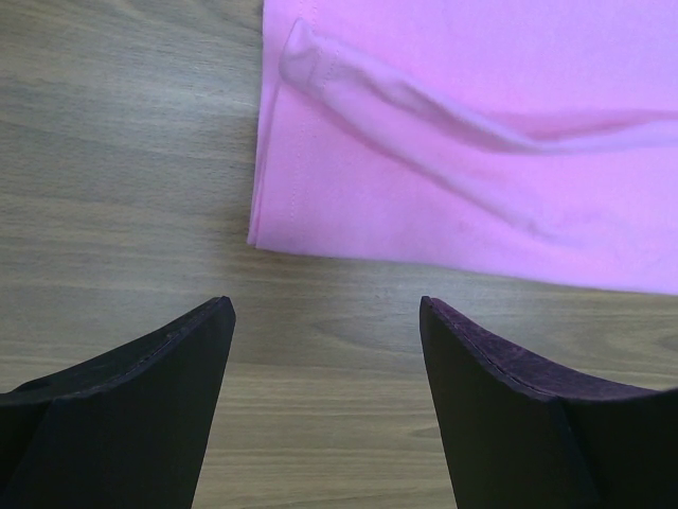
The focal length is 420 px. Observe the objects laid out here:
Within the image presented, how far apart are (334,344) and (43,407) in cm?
17.5

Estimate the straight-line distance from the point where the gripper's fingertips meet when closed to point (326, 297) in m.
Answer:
0.07

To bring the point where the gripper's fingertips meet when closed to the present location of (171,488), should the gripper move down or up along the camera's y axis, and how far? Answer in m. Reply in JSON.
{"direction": "down", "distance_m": 0.038}

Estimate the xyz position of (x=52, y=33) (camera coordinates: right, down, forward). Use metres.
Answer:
(-0.119, -0.093, 0.168)

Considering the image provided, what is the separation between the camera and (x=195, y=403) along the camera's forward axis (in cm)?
11.4

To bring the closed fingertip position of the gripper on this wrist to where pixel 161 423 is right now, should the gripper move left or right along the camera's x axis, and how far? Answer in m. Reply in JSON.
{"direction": "left", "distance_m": 0.035}

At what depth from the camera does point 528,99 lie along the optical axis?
202 millimetres

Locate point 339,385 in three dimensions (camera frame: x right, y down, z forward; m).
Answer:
(-0.001, 0.071, 0.234)

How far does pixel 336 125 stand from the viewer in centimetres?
19.3

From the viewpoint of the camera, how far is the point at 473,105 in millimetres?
199

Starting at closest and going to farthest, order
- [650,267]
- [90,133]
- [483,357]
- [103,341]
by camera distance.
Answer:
[483,357] → [90,133] → [103,341] → [650,267]

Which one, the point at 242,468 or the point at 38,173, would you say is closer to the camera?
the point at 38,173

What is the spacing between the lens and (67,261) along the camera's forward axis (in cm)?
19.4

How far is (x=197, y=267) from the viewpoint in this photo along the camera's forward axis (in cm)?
20.4

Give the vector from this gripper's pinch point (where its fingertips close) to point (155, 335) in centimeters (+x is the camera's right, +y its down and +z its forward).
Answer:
(-4.1, 0.3, -4.5)

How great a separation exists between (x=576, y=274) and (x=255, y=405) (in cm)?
19.5

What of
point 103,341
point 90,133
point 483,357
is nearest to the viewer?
point 483,357

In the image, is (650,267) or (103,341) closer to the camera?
(103,341)

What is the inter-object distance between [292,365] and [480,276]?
0.373 ft

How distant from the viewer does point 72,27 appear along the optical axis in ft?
0.55

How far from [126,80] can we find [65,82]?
2.5cm

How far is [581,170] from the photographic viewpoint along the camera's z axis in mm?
216

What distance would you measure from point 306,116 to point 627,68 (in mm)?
162

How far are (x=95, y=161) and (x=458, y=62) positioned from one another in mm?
172

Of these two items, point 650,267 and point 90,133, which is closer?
point 90,133

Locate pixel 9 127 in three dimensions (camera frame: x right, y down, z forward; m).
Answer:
(-0.142, -0.057, 0.175)

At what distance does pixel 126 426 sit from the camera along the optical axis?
7.8 centimetres
